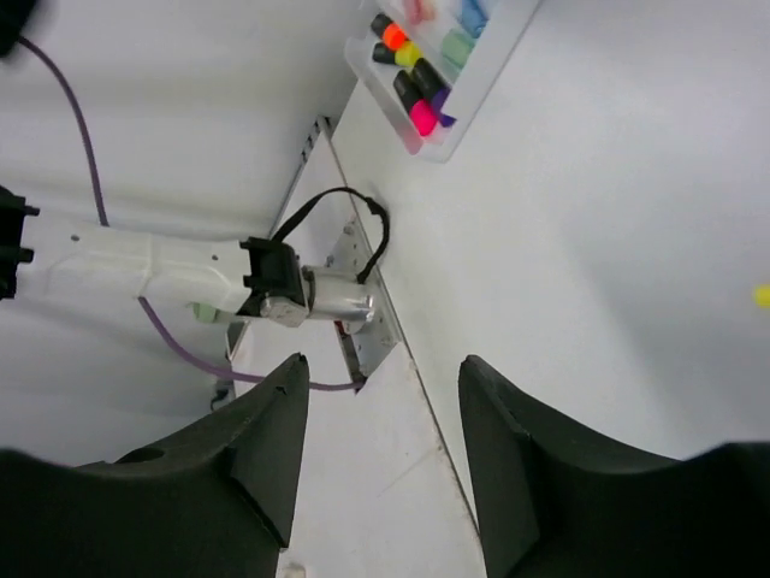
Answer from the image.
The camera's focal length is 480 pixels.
For reaching the highlighters near <428, 80>, does the base plate near <365, 323> go up or down in the picture?
Answer:
up
Along the image's horizontal axis, which side of the jaws does the highlighters near <428, 80> fall on?
Answer:
right
Would going 22 cm forward take the gripper's fingertips beyond the highlighters near <428, 80>? Return a boolean.
Answer:
false
Gripper stays still; the base plate near <365, 323> moves. Left or right in the image to align?
Answer:
right
